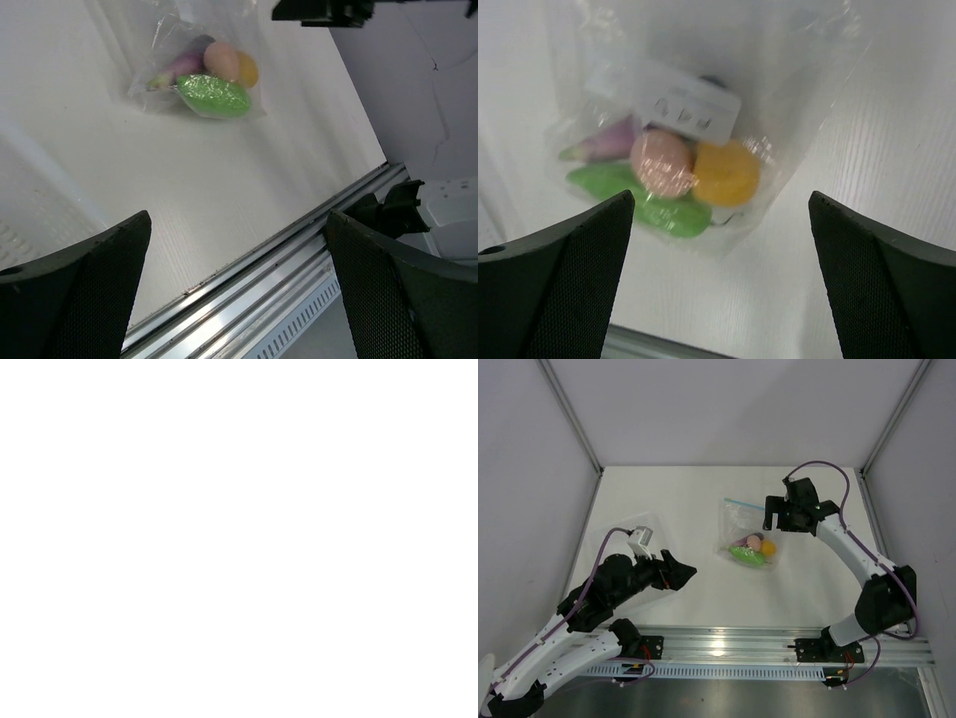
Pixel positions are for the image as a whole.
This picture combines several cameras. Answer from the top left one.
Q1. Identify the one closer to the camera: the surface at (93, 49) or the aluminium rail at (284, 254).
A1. The surface at (93, 49).

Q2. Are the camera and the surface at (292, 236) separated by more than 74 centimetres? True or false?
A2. False.

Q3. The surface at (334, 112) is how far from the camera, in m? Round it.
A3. Approximately 0.66 metres.

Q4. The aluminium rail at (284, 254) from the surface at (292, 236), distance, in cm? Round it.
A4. Approximately 4 centimetres.

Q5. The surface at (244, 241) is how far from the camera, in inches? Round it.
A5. Approximately 17 inches.

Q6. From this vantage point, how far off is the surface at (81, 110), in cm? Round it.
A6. Approximately 35 centimetres.

